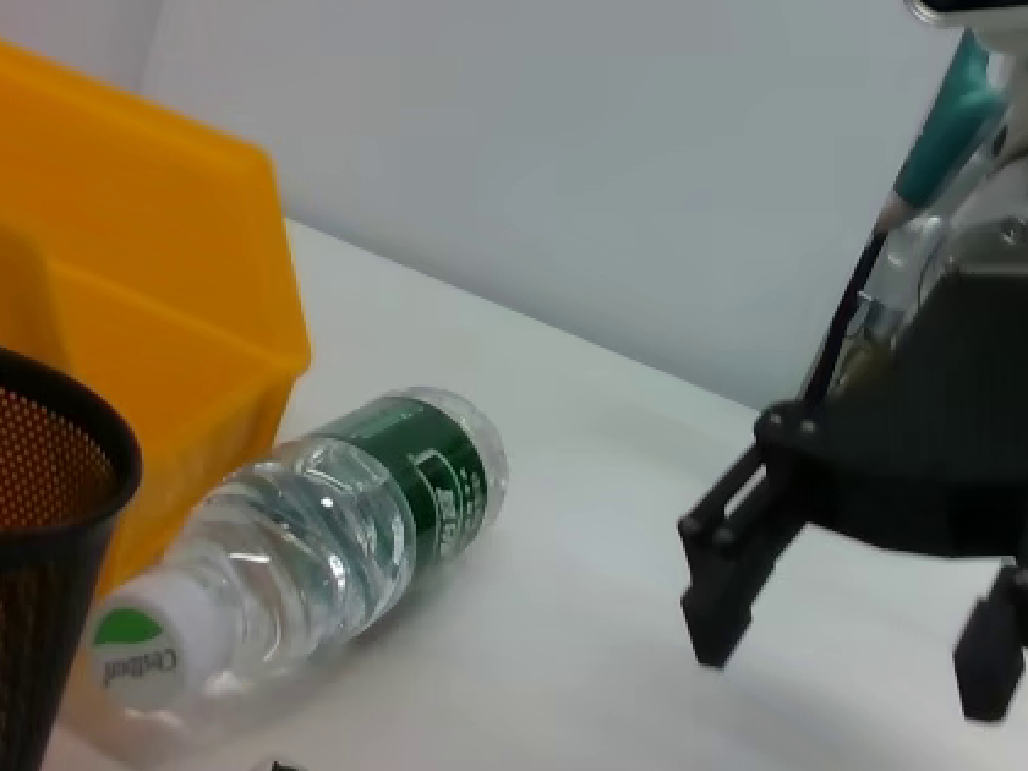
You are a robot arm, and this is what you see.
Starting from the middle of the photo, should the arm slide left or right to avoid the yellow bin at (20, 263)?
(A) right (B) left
A
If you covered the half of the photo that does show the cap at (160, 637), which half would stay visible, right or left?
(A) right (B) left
A
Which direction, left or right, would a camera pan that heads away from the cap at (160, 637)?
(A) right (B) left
A
